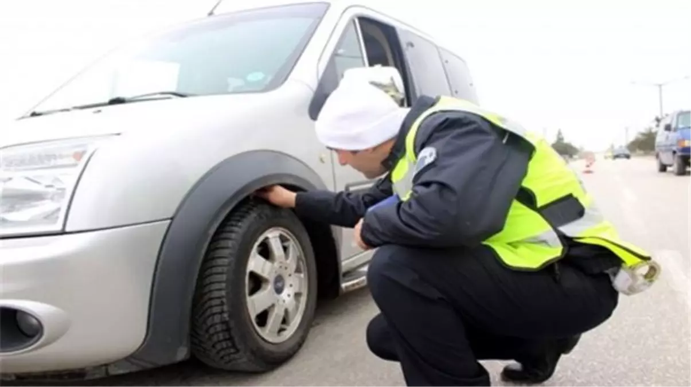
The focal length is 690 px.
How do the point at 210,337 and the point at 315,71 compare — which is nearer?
the point at 210,337

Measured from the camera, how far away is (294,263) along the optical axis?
2.79 meters

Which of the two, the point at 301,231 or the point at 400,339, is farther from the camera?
the point at 301,231

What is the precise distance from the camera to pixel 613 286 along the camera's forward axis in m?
2.07

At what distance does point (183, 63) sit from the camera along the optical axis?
11.1 ft

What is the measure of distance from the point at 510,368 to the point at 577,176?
2.78 ft

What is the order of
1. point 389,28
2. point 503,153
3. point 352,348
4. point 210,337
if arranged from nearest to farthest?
point 503,153 → point 210,337 → point 352,348 → point 389,28

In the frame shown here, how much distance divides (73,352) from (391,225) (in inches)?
42.9

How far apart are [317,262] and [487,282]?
1.25 metres

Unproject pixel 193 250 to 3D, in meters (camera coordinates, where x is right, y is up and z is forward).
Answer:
(-0.51, -0.19, 2.32)

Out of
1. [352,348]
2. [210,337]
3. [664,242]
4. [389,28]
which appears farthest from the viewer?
[664,242]

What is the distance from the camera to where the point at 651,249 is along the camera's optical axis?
5336 millimetres

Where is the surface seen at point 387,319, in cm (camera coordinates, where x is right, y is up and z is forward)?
(13, -39, 212)

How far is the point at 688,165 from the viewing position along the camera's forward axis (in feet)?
50.5

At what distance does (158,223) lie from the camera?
224 centimetres

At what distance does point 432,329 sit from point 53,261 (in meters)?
1.14

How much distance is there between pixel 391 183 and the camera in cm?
246

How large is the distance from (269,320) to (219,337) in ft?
0.90

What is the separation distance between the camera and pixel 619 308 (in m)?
3.65

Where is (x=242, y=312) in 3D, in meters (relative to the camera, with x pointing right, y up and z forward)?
(-0.37, -0.42, 2.46)

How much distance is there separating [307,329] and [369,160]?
991 millimetres

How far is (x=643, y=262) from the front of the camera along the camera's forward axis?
200cm

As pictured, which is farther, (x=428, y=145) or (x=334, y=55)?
(x=334, y=55)
